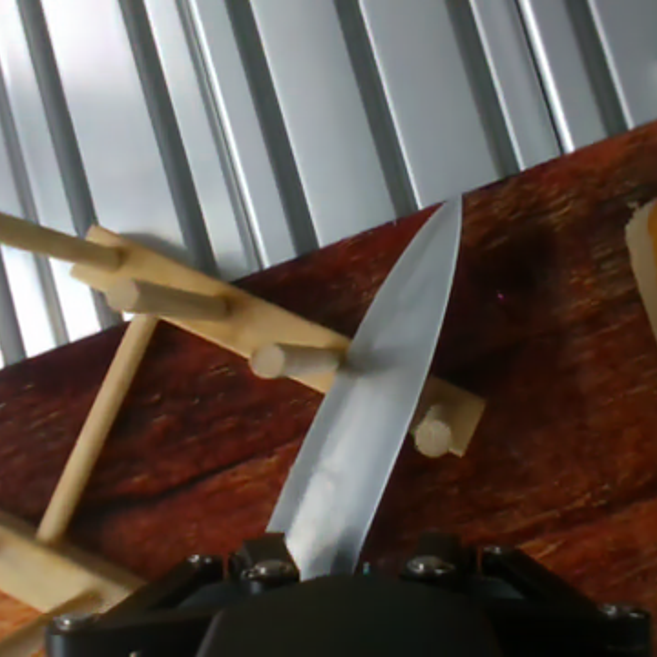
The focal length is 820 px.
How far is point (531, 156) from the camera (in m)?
0.304
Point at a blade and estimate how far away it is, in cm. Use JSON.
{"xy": [342, 471], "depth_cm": 27.5}
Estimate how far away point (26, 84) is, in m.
0.326
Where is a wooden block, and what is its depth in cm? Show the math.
Pixel: (44, 573)
Edge pixels: (25, 603), (53, 546)
Apparent size = √((53 − 25)² + (603 − 546)²) = 64 px
Physical size ≈ 2.4 cm
Depth = focal length × physical size ÷ apparent size = 820 × 2.4 ÷ 64 = 30.8 cm
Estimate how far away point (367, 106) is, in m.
0.312
